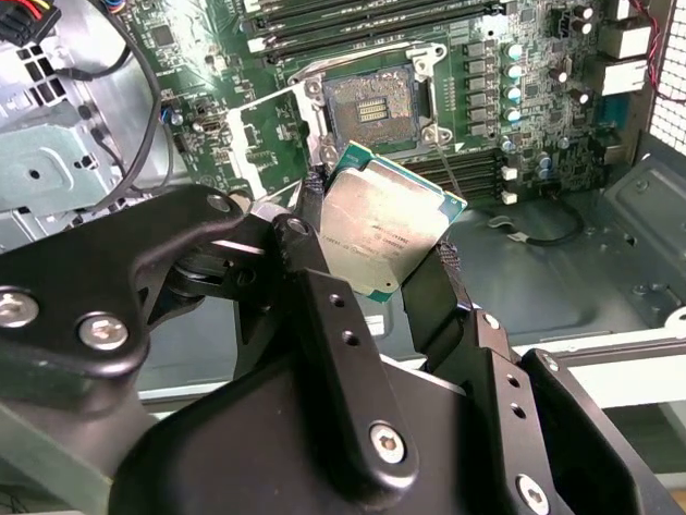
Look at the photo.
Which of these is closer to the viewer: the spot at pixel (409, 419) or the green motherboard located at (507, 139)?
The spot at pixel (409, 419).
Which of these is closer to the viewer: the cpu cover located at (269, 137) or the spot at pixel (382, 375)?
The spot at pixel (382, 375).
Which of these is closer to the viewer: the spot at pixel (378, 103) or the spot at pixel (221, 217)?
The spot at pixel (221, 217).
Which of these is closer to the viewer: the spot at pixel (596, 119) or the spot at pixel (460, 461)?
The spot at pixel (460, 461).
